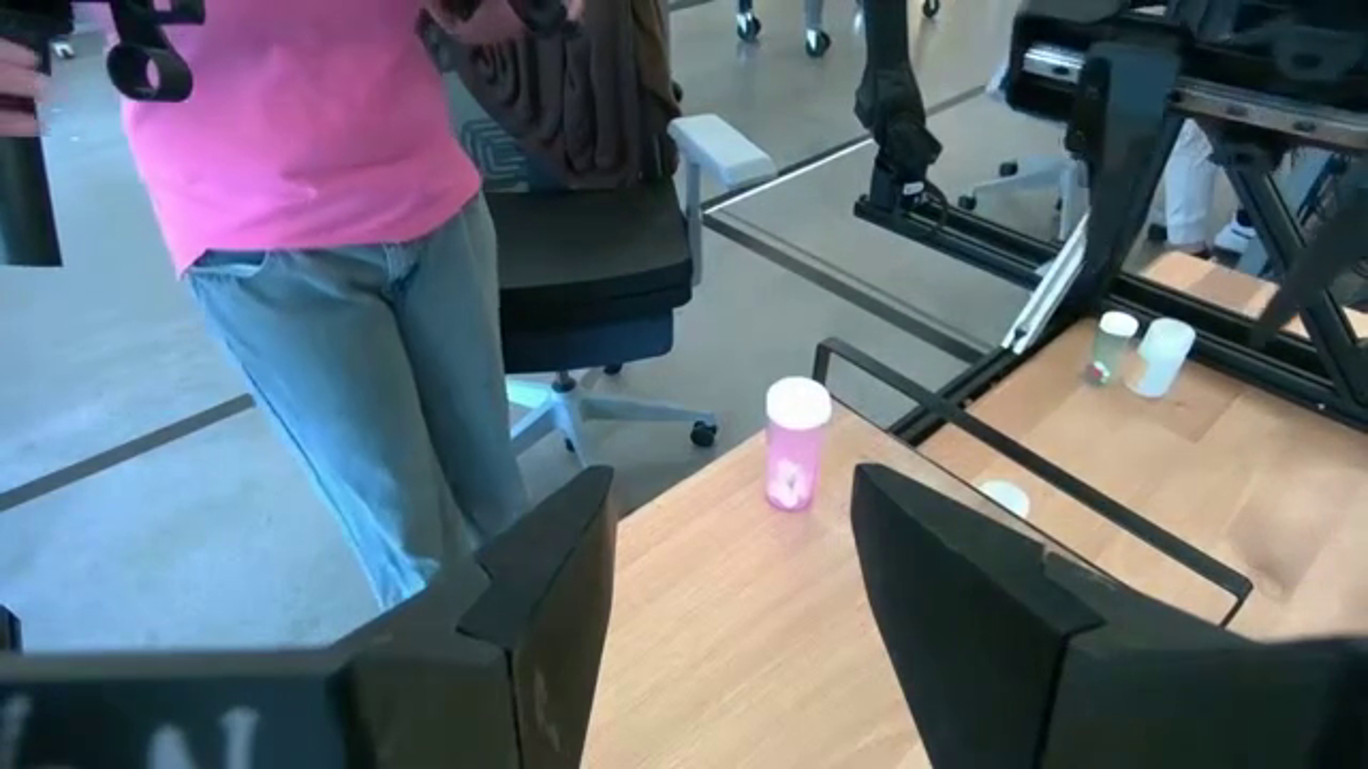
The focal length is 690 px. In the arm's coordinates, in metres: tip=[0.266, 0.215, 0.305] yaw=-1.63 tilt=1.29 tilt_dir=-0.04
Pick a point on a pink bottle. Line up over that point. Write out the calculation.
Pink bottle: at (796, 398)
Spot straight below the gripper: below the image
Gap right in the image ≈ 0.034 m
Gap up in the image ≈ 0.151 m
Image right, in the arm's axes = (cos(yaw), sin(yaw)) = (cos(-1.63), sin(-1.63)) = (-0.059, -0.998)
Image up, in the arm's axes = (-sin(yaw), cos(yaw)) = (0.998, -0.059)
Move = gap right · image right + gap up · image up = 0.034 · (-0.059, -0.998) + 0.151 · (0.998, -0.059) = (0.149, -0.043) m
Target = tip + move = (0.266, 0.215) + (0.149, -0.043) = (0.415, 0.172) m
Distance to move = √(0.149² + (-0.043)²) = 0.155 m
Lined up already (within 0.02 m)? 0.155 ≥ 0.02, so no
